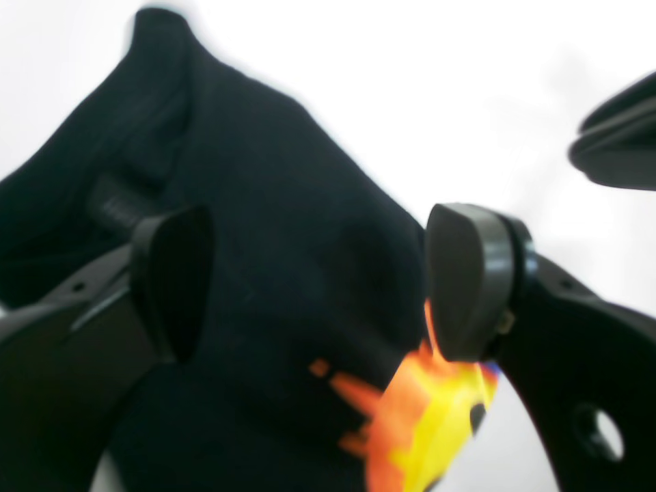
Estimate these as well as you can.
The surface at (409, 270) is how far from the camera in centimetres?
17.5
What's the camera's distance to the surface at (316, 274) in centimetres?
17.7
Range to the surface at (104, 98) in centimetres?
19.1
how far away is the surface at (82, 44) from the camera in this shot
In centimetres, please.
24.6
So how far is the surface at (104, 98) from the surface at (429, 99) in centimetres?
18.0
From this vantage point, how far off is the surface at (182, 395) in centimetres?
16.4
